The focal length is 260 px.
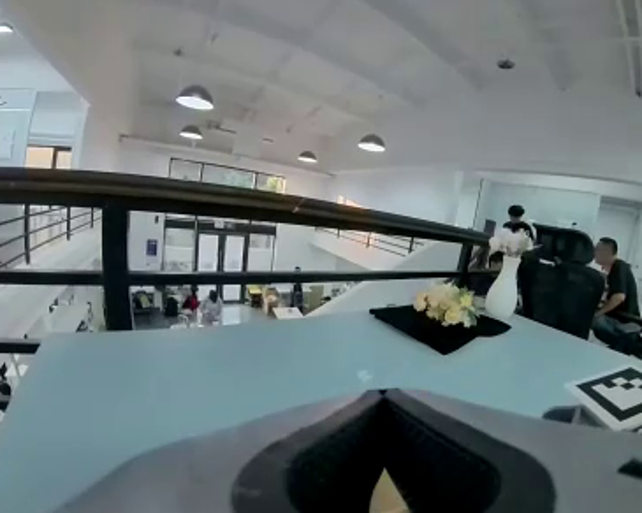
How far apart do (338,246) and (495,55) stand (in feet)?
18.57

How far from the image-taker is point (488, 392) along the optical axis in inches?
14.39

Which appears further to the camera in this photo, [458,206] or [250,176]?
[250,176]

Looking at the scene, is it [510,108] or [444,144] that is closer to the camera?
[510,108]

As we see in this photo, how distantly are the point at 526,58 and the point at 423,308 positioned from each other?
14.345 ft

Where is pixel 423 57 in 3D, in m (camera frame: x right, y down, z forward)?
(1.515, -3.298, 3.514)

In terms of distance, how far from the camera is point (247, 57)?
4.21 metres

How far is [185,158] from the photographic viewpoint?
663.4 centimetres

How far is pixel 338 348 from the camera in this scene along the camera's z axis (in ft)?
1.63

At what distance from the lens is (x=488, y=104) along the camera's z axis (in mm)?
3699

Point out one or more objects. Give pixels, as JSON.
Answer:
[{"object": "container", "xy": [386, 512]}]

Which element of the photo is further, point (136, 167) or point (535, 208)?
point (136, 167)

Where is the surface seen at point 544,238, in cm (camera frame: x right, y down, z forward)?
(103.1, -9.3, 96.5)

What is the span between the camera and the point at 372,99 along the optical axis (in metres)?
5.26

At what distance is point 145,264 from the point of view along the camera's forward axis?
262.90 inches

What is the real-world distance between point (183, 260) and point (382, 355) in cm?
809.2

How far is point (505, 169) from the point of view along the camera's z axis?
3.58m

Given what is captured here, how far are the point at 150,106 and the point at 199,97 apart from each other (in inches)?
132.33
